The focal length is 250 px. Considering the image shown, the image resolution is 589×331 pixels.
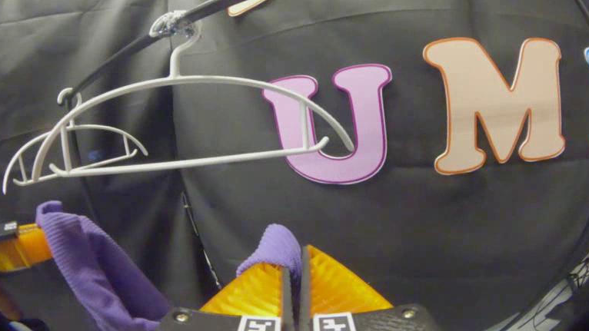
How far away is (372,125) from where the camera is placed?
481mm

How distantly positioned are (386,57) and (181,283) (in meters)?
0.988

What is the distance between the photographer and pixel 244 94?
1.923ft

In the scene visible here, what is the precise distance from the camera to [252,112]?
589 mm

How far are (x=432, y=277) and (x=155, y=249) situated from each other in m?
0.829

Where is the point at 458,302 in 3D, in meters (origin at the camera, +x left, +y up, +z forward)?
(-0.469, -0.467, 0.483)

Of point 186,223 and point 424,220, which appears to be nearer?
point 424,220

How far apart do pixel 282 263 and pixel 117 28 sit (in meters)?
0.818

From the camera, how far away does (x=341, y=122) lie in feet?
1.695

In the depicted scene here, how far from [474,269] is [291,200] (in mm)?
534

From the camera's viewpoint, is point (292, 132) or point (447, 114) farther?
point (292, 132)

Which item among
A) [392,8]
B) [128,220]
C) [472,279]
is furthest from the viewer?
[128,220]

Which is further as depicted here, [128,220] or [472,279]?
[128,220]

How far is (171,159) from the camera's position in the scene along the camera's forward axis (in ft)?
2.249

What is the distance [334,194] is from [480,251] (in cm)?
41.5

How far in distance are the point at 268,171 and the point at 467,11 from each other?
0.642m

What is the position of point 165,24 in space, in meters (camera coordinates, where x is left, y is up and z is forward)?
(0.138, 0.166, 0.195)

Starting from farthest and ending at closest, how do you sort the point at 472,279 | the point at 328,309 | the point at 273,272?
the point at 472,279, the point at 273,272, the point at 328,309

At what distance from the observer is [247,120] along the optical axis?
23.62 inches

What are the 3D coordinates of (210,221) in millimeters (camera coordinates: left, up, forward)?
(262, -204, 725)

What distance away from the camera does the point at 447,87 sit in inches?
14.71

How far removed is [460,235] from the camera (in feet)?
1.479

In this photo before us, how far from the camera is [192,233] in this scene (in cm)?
74.9
